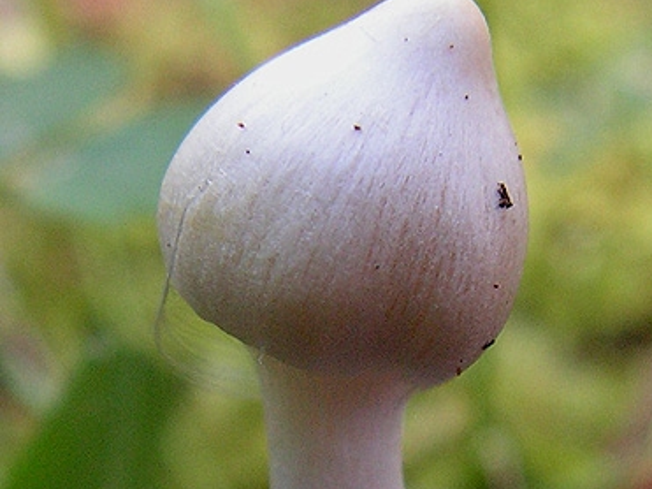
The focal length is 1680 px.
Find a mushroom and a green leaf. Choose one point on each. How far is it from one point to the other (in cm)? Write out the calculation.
Mushroom: pixel (359, 289), depth ≈ 6.3 cm
Green leaf: pixel (106, 169), depth ≈ 11.0 cm
Difference across the image ≈ 2.0 cm
Depth difference = 11.0 - 6.3 = 4.7 cm
Total distance = √(difference across the image² + depth difference²) = √(2.0² + 4.7²) = 5.1 cm
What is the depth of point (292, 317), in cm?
6.4
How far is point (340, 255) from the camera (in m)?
0.06
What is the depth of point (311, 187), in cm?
6.3
